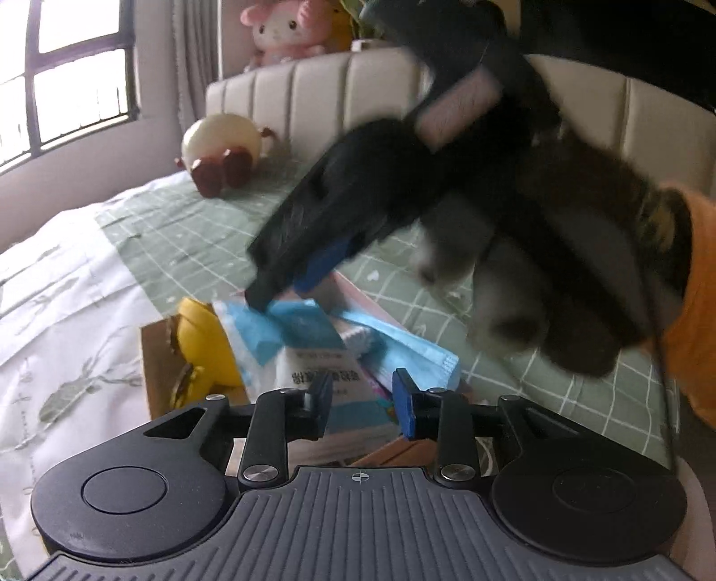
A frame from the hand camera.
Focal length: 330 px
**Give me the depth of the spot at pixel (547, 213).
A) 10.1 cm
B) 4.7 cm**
A)

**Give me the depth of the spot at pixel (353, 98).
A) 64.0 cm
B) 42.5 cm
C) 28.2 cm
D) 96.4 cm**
A)

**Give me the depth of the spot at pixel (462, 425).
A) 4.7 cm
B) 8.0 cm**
B)

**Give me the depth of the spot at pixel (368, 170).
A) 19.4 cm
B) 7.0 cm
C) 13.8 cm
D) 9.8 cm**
D)

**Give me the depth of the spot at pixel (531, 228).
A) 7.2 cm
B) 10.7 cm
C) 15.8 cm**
B)

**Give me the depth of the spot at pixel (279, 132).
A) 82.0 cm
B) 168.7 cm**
A)

